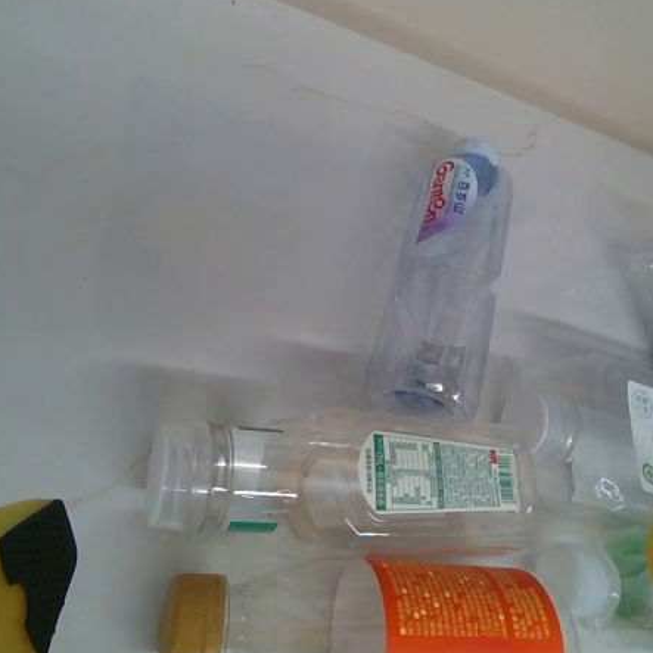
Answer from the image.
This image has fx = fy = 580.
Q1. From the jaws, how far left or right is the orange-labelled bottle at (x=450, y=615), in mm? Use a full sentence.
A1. The lateral offset of the orange-labelled bottle at (x=450, y=615) from the gripper fingertips is 35 mm to the right.

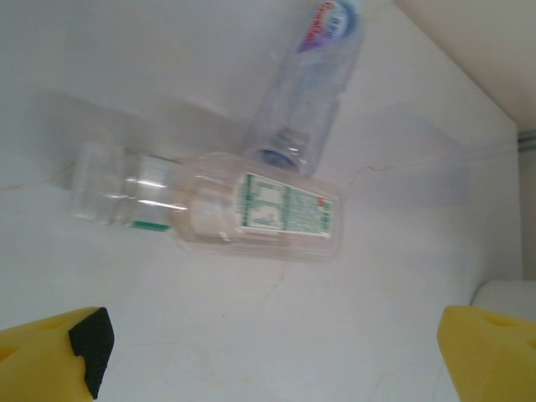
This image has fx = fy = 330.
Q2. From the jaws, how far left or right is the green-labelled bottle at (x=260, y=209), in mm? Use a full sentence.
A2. The lateral offset of the green-labelled bottle at (x=260, y=209) from the gripper fingertips is 7 mm to the left.

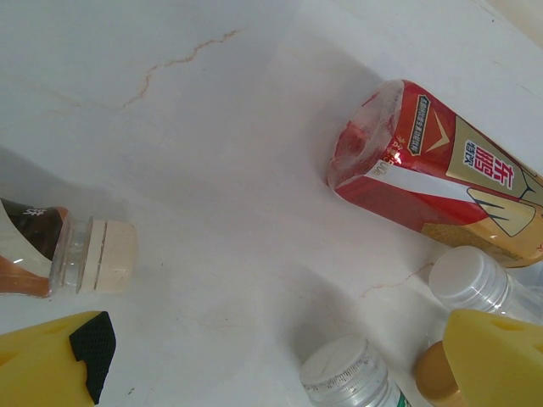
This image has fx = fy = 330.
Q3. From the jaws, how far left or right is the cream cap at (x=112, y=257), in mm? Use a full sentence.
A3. The lateral offset of the cream cap at (x=112, y=257) from the gripper fingertips is 67 mm to the left.

